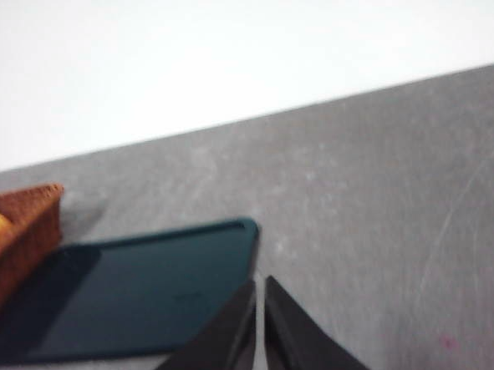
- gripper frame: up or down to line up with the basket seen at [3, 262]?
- Move down.
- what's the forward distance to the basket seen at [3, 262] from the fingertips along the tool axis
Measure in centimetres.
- It's 24.4 centimetres.
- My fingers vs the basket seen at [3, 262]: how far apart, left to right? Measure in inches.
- Maybe 10.6 inches left.
